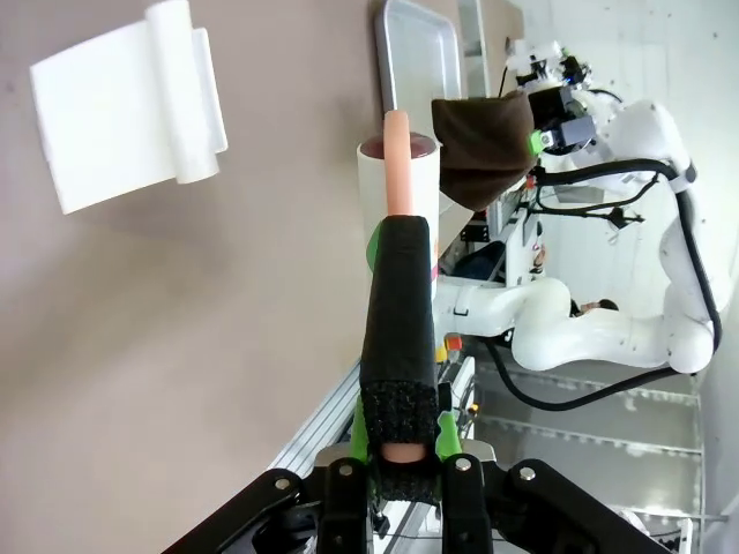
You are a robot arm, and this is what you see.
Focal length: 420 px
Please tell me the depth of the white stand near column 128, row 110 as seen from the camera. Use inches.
about 8in
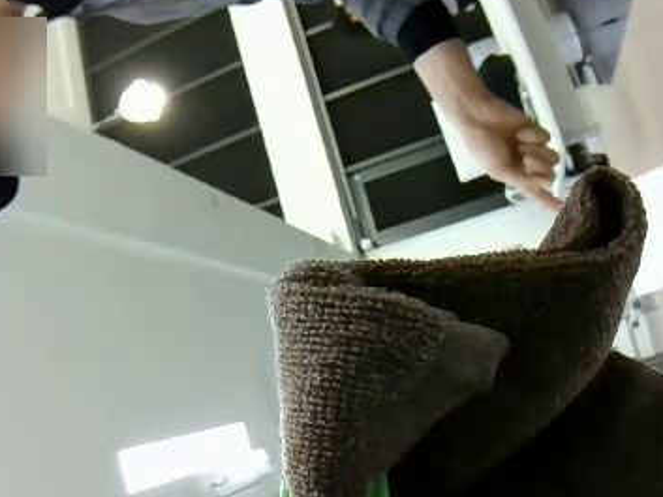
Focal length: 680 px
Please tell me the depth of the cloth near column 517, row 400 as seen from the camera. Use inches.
about 5in
